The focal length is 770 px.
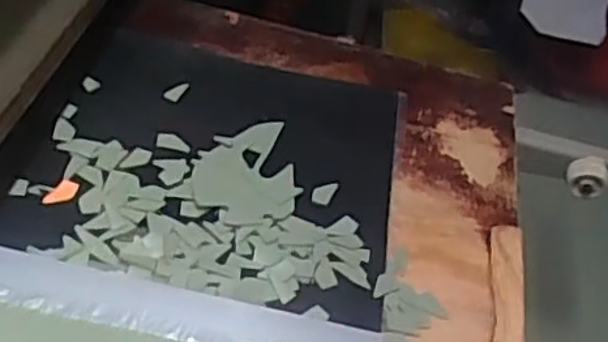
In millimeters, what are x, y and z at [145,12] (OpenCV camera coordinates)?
(-148, -149, 738)

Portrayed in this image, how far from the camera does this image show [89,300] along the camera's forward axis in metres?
0.49

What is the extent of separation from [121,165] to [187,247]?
0.325 feet

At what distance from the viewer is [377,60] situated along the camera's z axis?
2.596ft

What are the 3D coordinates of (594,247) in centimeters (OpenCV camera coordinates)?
(54.2, 14.3, 140.4)

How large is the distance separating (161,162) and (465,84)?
0.34 m

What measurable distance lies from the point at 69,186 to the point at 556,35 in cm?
106.1

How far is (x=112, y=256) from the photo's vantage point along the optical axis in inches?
22.29

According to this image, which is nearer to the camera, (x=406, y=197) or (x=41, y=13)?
(x=41, y=13)

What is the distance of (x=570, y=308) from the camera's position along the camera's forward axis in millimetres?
1321

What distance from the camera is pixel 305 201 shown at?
0.63 metres

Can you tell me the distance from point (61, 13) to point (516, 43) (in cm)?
114.8

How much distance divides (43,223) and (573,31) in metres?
1.12

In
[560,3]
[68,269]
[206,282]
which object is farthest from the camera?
[560,3]

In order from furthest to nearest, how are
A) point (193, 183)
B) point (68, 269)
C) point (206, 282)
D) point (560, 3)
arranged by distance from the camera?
point (560, 3) → point (193, 183) → point (206, 282) → point (68, 269)

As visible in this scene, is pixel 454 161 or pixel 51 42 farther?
pixel 454 161

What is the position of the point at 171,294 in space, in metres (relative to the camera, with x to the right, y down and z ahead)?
(-0.084, 0.078, 0.502)

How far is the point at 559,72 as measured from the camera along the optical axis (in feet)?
5.06

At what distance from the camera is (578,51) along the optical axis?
4.987 feet

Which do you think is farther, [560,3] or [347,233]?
[560,3]

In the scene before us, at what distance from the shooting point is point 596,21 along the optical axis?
141.7 cm

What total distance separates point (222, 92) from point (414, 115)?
0.19 m

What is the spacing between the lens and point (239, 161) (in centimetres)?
65.1
